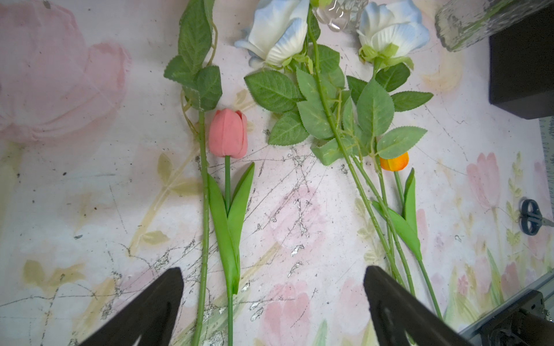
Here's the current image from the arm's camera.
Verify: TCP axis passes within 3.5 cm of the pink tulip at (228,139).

no

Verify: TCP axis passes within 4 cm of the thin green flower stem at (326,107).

no

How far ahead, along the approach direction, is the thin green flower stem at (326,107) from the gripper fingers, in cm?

approximately 16.0 cm

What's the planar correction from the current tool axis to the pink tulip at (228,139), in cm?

4.0 cm left and 3.2 cm up

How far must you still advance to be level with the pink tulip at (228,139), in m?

approximately 0.101 m

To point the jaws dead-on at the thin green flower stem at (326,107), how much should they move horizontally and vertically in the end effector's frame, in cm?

5.9 cm right and 4.7 cm up

